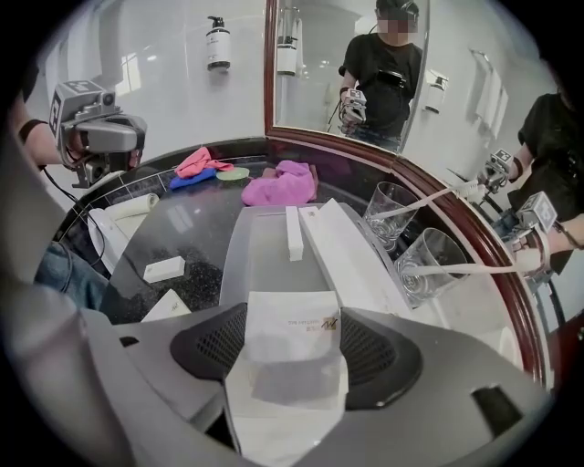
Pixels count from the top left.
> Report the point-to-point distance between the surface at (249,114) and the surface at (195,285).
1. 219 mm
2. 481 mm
2
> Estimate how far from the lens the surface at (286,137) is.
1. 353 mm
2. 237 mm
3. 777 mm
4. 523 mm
1
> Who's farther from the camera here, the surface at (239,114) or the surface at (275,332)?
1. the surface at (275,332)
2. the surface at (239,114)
2
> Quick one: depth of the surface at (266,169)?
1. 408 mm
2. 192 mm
1
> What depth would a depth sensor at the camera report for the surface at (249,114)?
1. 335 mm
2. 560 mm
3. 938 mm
1
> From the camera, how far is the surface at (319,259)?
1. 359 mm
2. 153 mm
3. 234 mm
2
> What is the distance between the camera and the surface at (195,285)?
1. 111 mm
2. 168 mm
2
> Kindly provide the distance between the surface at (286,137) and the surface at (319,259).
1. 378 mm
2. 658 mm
1
